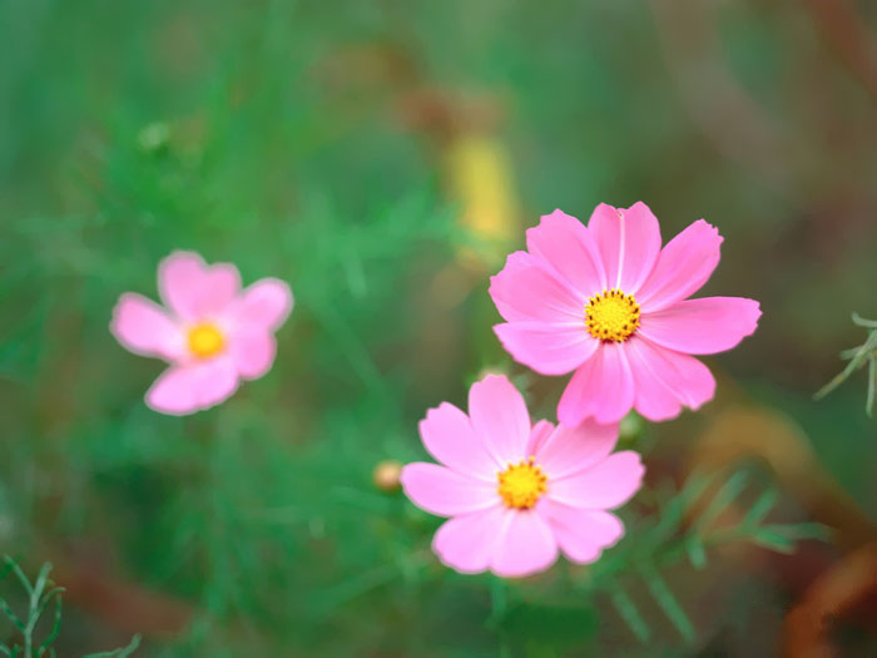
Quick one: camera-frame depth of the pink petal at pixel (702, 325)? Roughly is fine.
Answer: 30 centimetres
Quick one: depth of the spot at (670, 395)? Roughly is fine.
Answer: 29 centimetres
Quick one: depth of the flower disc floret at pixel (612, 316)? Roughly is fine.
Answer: 32 centimetres
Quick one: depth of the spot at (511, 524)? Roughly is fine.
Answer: 31 centimetres
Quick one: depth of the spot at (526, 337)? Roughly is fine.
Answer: 30 centimetres
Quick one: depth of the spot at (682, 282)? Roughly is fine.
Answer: 30 centimetres
